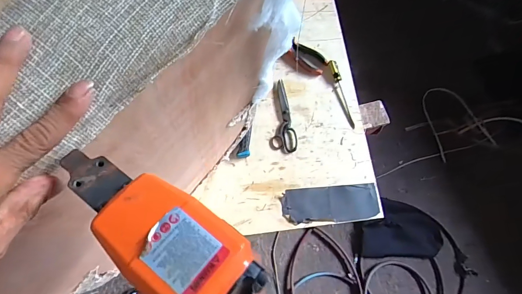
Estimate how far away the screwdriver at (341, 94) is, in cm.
85.0
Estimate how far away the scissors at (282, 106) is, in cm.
83.1
